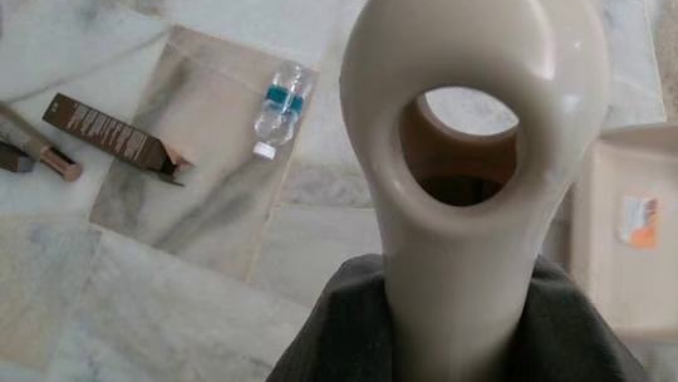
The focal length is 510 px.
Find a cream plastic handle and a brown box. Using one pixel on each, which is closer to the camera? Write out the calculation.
Cream plastic handle: pixel (428, 25), depth ≈ 6.8 cm
Brown box: pixel (132, 145), depth ≈ 68.1 cm
Depths: 6.8 < 68.1
Answer: cream plastic handle
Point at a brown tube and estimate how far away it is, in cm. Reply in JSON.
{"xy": [18, 132], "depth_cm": 70.7}
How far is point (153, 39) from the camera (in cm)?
73.9
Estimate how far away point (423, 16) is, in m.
0.068
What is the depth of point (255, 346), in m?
0.687
